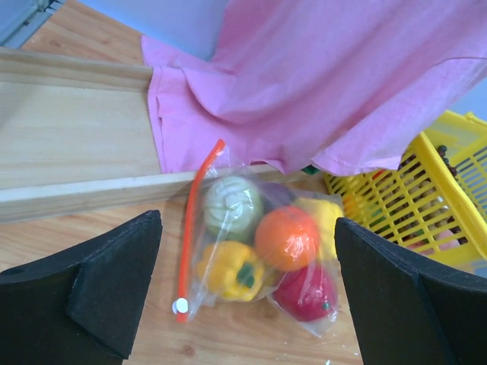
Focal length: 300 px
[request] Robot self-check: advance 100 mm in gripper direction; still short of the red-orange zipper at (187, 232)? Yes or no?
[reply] yes
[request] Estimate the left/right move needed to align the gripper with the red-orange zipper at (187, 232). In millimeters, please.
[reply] 82 mm to the left
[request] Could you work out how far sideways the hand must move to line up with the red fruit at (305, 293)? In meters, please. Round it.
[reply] 0.07 m to the right
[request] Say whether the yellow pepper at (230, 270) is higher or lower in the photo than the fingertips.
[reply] lower
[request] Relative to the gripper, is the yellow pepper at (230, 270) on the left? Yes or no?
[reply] yes
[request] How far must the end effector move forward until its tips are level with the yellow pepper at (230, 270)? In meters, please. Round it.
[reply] 0.07 m
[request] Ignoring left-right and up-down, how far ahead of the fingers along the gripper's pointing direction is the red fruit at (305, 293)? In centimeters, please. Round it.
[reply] 5 cm
